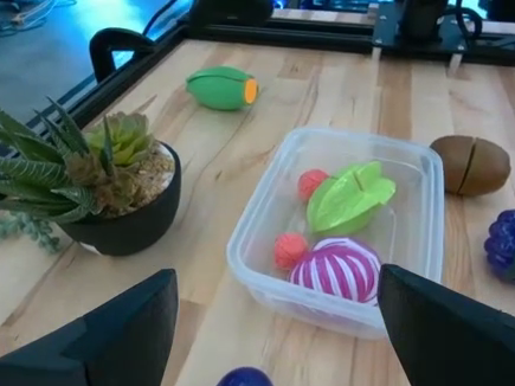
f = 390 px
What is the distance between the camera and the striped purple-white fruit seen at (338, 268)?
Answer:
0.232 m
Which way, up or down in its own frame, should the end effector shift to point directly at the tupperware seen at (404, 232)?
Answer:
down
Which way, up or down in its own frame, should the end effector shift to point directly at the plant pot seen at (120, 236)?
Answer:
down
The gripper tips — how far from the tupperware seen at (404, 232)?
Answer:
0.233 m
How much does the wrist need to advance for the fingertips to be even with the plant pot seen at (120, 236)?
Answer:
0.149 m
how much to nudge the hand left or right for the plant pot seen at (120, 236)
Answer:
0.094 m left
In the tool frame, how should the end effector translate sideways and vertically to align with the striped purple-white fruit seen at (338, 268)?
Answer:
0.048 m right / 0.052 m down
